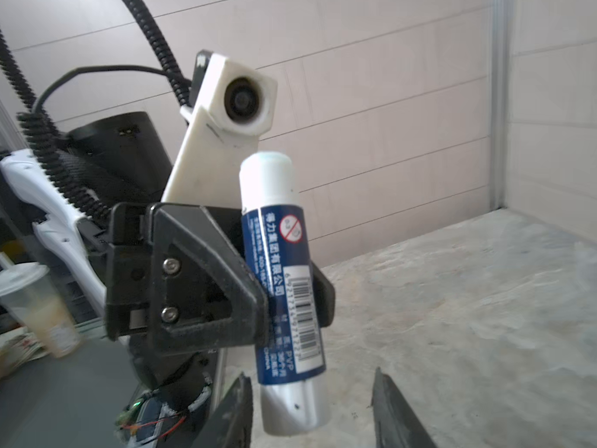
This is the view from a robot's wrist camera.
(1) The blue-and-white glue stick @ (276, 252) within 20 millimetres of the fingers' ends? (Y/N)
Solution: N
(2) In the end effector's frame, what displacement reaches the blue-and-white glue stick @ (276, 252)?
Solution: 11 millimetres left, 33 millimetres up and 27 millimetres forward
